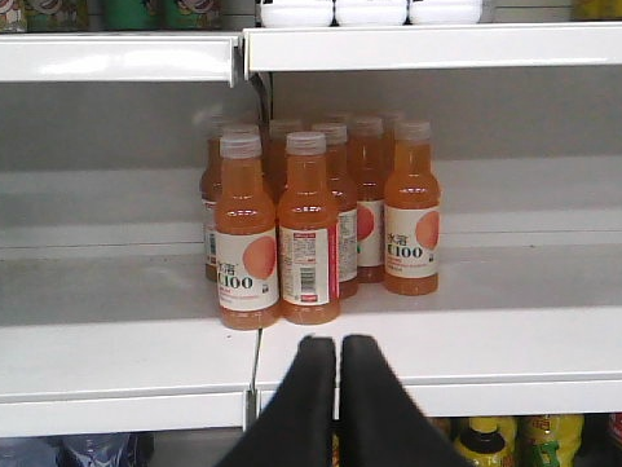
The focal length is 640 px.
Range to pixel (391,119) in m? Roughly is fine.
0.77
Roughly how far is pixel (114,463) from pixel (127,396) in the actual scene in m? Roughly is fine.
0.25
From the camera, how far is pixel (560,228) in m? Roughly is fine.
0.87
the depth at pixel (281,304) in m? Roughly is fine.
0.68
